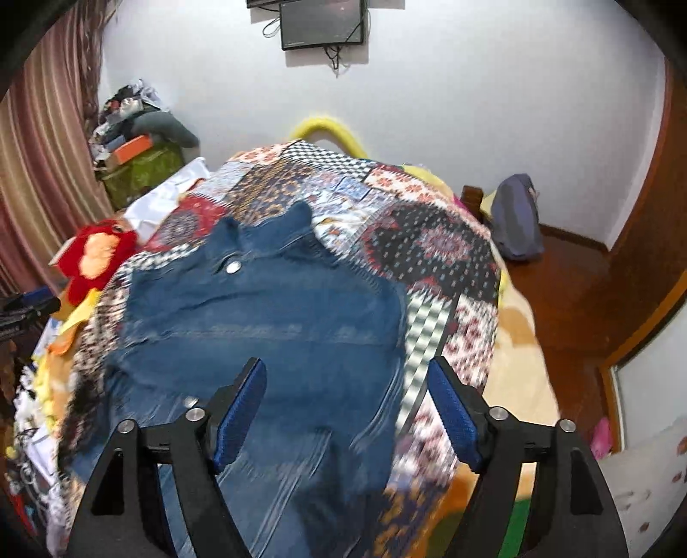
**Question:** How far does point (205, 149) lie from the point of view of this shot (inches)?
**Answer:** Roughly 54.8 inches

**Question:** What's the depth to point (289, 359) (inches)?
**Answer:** Roughly 11.0 inches

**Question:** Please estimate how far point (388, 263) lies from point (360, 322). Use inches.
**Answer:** Roughly 5.4 inches

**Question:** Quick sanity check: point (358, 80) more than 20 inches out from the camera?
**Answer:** Yes

